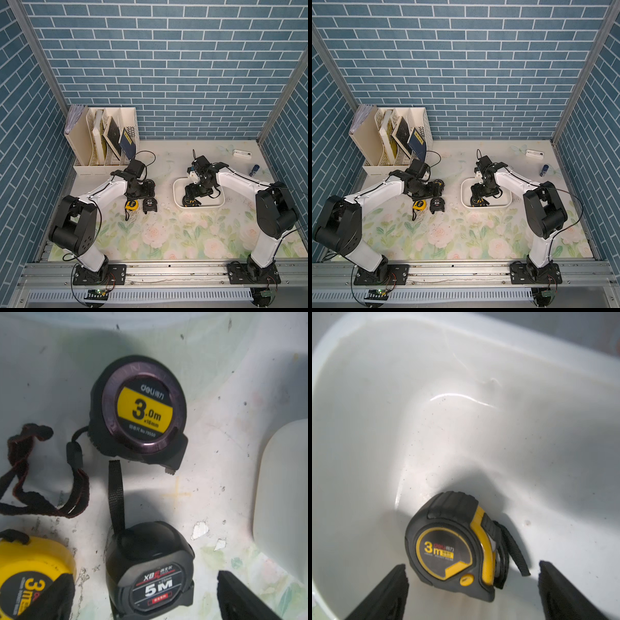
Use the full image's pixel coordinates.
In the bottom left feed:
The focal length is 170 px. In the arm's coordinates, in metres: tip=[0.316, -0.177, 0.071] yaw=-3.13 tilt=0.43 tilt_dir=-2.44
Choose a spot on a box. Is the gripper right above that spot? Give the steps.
Box: pixel (304, 498)
Going straight down, the gripper lands at: (131, 544)
Error right in the picture: about 0.130 m
Error up in the picture: about 0.026 m
Picture right, in the arm's axes = (cos(yaw), sin(yaw)) = (cos(-3.13), sin(-3.13)) = (-1.000, -0.012)
Picture up, in the arm's axes = (-sin(yaw), cos(yaw)) = (0.012, -1.000)
Move = error right * picture right + error up * picture up = 0.130 * (-1.000, -0.012) + 0.026 * (0.012, -1.000) = (-0.130, -0.028) m
Target = tip + move = (0.316, -0.177) + (-0.130, -0.028) = (0.186, -0.205) m
Length of the move = sqrt((-0.130)^2 + (-0.028)^2) = 0.133 m
Lined up (within 0.02 m)? 0.133 >= 0.02, so no
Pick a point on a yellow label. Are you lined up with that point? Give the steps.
Yellow label: pixel (139, 410)
Going straight down, the gripper lands at: (131, 544)
Error right in the picture: about 0.004 m
Error up in the picture: about 0.083 m
Picture right, in the arm's axes = (cos(yaw), sin(yaw)) = (cos(-3.13), sin(-3.13)) = (-1.000, -0.012)
Picture up, in the arm's axes = (-sin(yaw), cos(yaw)) = (0.012, -1.000)
Move = error right * picture right + error up * picture up = 0.004 * (-1.000, -0.012) + 0.083 * (0.012, -1.000) = (-0.003, -0.083) m
Target = tip + move = (0.316, -0.177) + (-0.003, -0.083) = (0.313, -0.260) m
Length of the move = sqrt((-0.003)^2 + (-0.083)^2) = 0.083 m
Lined up (within 0.02 m)? 0.083 >= 0.02, so no
